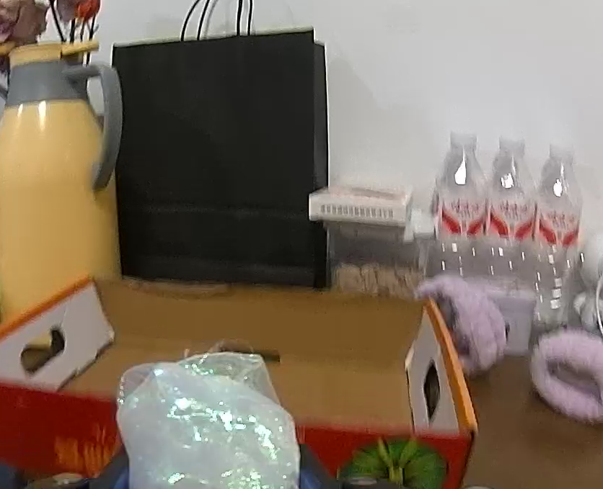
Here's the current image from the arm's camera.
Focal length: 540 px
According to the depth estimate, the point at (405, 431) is 25 centimeters from the camera.
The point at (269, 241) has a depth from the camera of 59 centimeters.
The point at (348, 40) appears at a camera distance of 65 centimeters.
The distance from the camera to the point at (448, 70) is 63 centimeters.
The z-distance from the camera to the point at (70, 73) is 48 centimeters.
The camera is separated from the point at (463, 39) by 62 centimeters.
